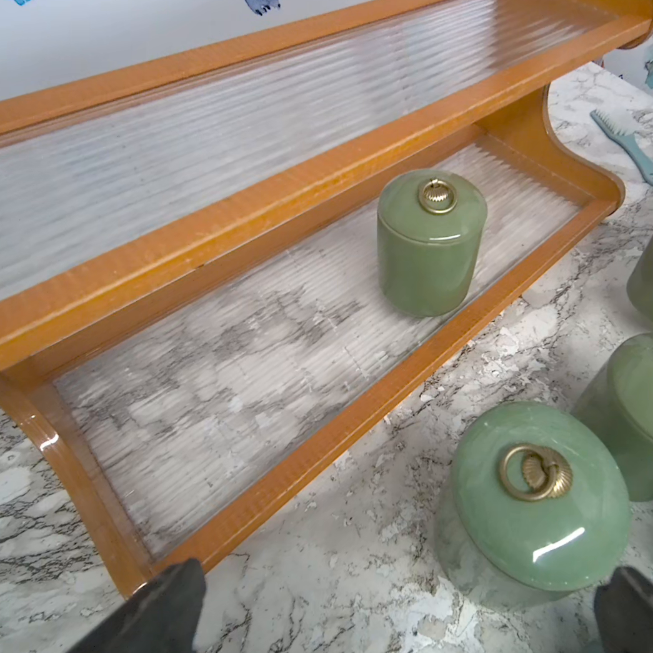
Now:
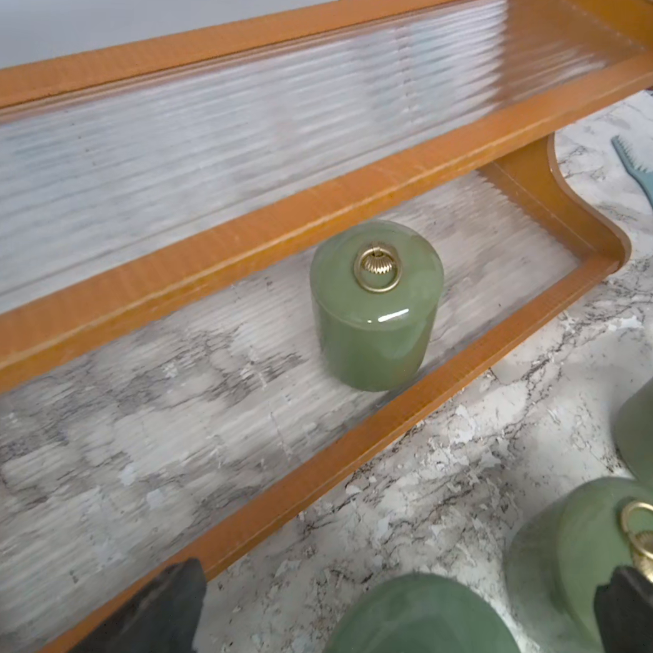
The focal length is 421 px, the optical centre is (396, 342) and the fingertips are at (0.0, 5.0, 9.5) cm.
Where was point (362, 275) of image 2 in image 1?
[425, 202]
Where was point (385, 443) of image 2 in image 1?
[447, 356]
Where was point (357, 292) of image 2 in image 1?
[422, 215]
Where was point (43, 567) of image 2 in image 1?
[180, 477]
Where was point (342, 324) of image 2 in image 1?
[410, 245]
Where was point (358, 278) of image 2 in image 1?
[422, 204]
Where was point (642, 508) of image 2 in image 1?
out of view
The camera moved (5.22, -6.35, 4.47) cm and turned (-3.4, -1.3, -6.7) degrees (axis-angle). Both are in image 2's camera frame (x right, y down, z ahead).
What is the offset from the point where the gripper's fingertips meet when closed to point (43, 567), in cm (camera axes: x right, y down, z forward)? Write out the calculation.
Same point in image 1: (180, 477)
Lens distortion: small
With the camera's turn undone = (180, 477) rotated by (3.4, 1.3, 6.7) degrees = (183, 424)
Shift in y = 424 − 567 = -143 px
Pixels from centre = 424 − 342 = 82 px
Depth = (focal length × move down − pixels from centre × move ahead) / shift = (421 × (-6.35) − 82 × 4.47) / (-143) = (-2673.35 − 366.54) / (-143) = -3039.89 / (-143) = 21.3 cm
Right of the camera ≈ -17.9 cm
Down from the camera ≈ 10.7 cm
From the fingertips = (right, down, depth) − fingertips = (-17.9, 10.7, 21.3) − (0.0, 5.0, 9.5) = (-17.9, 5.7, 11.8) cm
Between the fingers? no
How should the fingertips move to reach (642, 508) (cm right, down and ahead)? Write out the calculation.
Same point in image 1: out of view, so can't triangulate
Depth ≈ 18.8 cm
Right of the camera ≈ 11.0 cm
Down from the camera ≈ 6.9 cm
From the fingertips = (right, down, depth) − fingertips = (11.0, 6.9, 18.8) − (0.0, 5.0, 9.5) = (11.0, 1.9, 9.3) cm
Between the fingers? no
